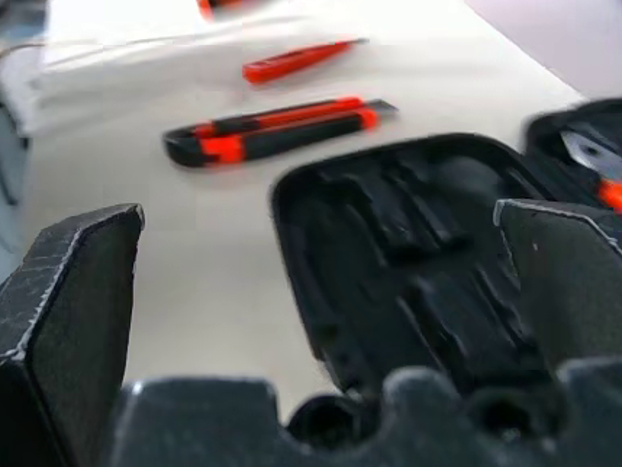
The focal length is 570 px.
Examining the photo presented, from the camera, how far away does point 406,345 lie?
23.4 cm

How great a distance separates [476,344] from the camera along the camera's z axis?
232mm

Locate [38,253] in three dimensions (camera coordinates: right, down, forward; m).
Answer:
(-0.034, 0.002, 0.071)

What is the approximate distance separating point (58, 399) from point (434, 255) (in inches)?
8.96

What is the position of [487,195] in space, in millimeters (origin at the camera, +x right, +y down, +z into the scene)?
(92, -20, 302)

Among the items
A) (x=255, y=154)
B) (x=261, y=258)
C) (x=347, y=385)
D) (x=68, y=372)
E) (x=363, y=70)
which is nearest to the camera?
(x=68, y=372)

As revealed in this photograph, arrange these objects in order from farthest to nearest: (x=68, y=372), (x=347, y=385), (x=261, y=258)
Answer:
1. (x=261, y=258)
2. (x=347, y=385)
3. (x=68, y=372)

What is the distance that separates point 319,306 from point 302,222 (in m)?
0.06

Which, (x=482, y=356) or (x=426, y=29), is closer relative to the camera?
(x=482, y=356)

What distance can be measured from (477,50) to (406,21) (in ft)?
0.25

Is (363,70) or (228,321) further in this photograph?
(363,70)

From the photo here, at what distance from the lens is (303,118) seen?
368 millimetres

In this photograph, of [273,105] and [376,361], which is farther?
[273,105]

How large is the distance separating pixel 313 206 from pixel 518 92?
0.21 metres

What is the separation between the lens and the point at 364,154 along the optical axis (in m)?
0.32

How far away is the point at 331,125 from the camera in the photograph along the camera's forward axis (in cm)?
36.3

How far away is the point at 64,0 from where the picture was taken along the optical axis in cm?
54.2

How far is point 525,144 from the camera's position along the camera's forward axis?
1.085 ft

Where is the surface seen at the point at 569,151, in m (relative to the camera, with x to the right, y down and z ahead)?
(0.144, -0.046, 0.325)

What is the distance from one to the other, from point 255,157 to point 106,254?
0.27 metres

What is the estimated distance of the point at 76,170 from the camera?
1.106ft

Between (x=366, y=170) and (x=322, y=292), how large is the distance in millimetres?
93

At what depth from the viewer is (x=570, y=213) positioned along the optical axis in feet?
0.27
